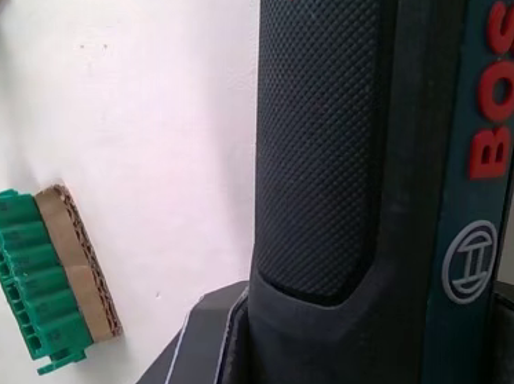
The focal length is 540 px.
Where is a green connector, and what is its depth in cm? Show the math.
Location: (10, 223)
Opposite edges: (5, 291), (61, 268)
Apparent span = √((61 − 5)² + (291 − 268)²) = 61 px
True span ≈ 1.8 cm
Distance from the camera = focal length × true span / apparent span = 540 × 1.8 / 61 = 15.9 cm
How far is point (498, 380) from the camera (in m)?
0.08
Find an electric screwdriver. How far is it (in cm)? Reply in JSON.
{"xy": [398, 39], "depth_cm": 5.8}
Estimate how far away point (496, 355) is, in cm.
7.8
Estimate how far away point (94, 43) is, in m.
0.14
